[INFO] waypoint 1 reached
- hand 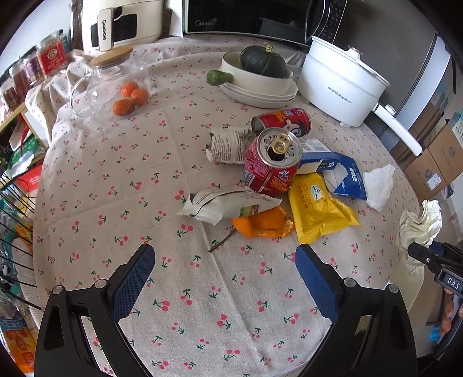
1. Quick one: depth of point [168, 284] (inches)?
It's roughly 6.3 inches from the lens.
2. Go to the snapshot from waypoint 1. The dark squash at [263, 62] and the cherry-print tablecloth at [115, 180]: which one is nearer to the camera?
It looks like the cherry-print tablecloth is nearer.
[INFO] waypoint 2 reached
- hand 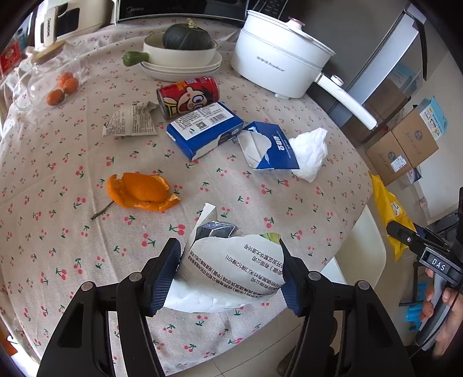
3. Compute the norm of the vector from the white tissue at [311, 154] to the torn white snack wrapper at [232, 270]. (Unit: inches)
Looks like 7.8 inches.
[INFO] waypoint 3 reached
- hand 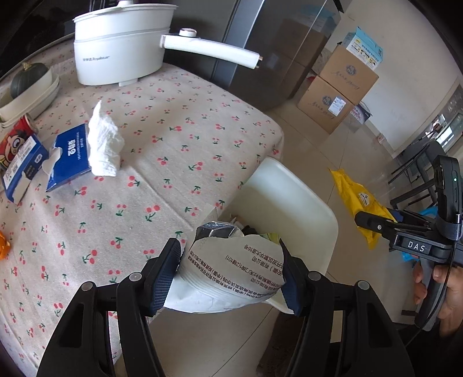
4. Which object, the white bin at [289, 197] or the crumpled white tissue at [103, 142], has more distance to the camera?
The white bin sits farther back.
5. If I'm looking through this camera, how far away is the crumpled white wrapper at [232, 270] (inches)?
Approximately 3.5 inches.
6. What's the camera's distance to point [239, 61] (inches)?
About 11.1 inches.
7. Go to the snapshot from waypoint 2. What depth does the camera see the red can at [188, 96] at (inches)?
Looks like 8.4 inches.
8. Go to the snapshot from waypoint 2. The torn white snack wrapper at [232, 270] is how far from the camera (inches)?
That's 3.5 inches.
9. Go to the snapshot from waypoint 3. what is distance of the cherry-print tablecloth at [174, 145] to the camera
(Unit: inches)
It's roughly 8.5 inches from the lens.
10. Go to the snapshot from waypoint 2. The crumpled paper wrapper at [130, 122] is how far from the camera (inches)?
It's about 7.6 inches away.
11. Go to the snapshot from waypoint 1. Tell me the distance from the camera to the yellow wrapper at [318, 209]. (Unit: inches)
8.3 inches.
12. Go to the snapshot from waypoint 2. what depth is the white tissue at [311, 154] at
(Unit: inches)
Its depth is about 8.7 inches.
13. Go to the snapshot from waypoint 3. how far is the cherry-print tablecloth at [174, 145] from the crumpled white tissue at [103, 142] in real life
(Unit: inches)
3.7 inches or so.
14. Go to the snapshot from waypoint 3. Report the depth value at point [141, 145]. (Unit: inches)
Around 7.9 inches.
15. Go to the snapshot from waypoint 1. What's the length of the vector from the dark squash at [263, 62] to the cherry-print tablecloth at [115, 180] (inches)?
About 12.6 inches.
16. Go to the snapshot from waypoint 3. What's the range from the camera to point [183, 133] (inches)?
Point [183, 133] sits about 9.1 inches away.
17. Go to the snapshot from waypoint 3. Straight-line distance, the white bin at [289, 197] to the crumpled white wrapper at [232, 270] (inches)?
It's about 12.0 inches.
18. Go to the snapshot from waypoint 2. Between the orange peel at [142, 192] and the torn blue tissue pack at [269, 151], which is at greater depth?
The torn blue tissue pack is further.
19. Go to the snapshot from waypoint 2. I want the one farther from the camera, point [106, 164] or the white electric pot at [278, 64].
The white electric pot at [278, 64] sits farther back.
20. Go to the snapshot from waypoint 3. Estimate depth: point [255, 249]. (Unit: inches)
That's 4.0 inches.
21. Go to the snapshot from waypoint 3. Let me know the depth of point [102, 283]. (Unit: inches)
Depth: 4.5 inches.
